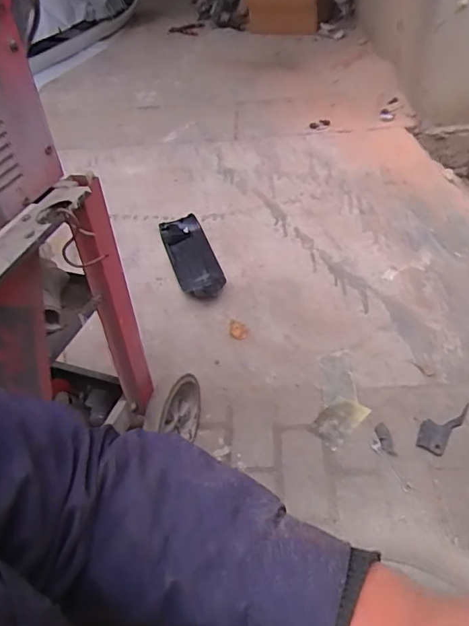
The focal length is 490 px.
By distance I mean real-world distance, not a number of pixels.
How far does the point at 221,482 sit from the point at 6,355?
349mm

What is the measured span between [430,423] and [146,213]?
0.987 metres

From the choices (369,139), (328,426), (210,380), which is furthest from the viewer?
(369,139)

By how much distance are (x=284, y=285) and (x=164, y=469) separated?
3.174 feet

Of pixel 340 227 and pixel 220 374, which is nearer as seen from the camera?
pixel 220 374

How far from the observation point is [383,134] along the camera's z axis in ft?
5.148

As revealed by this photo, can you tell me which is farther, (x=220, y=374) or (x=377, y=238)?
(x=377, y=238)

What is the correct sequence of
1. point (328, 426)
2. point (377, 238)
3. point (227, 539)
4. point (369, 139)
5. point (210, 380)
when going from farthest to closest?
point (369, 139)
point (377, 238)
point (210, 380)
point (328, 426)
point (227, 539)

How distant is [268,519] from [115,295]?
1.773ft

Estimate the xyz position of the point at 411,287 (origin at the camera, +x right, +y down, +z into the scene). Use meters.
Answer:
(0.450, -0.065, 1.251)

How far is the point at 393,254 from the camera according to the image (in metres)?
1.319

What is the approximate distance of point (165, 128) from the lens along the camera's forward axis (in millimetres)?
1815

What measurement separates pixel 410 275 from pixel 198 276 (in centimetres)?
55.6

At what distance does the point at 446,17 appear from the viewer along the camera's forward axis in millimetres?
1360

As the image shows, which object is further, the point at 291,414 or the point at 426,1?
the point at 426,1

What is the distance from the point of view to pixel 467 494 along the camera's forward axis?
930mm

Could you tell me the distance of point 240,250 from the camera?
54.09 inches

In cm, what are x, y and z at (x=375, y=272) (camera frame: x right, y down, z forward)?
(37.1, -10.7, 128.9)

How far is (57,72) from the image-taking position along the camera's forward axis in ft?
7.367

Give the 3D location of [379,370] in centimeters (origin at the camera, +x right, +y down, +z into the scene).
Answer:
(33.4, 13.1, 113.7)

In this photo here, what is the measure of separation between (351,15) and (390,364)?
2.150 metres

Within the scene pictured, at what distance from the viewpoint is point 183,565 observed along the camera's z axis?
0.314 m

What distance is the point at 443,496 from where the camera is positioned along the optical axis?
93.4cm
